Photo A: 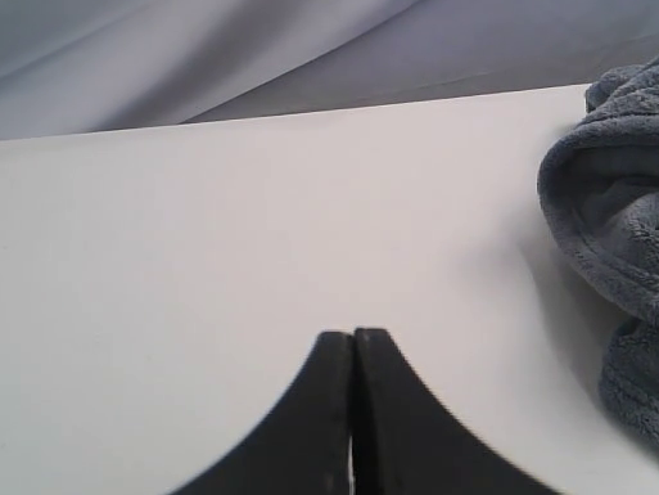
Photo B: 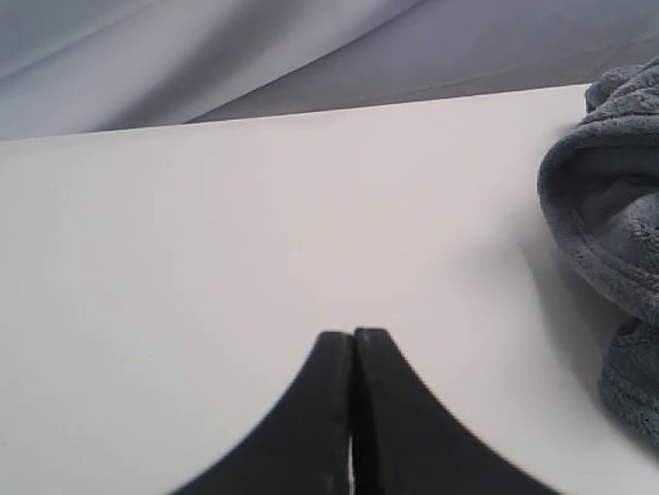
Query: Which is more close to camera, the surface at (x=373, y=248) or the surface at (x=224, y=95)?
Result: the surface at (x=373, y=248)
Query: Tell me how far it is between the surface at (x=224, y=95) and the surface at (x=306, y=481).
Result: 1076 mm
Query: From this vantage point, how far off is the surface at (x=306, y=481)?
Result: 67 mm
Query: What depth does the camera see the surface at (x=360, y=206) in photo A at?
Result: 515 mm
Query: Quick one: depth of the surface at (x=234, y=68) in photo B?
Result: 1064 mm
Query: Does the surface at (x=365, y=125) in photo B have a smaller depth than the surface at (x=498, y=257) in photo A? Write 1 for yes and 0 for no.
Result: 0
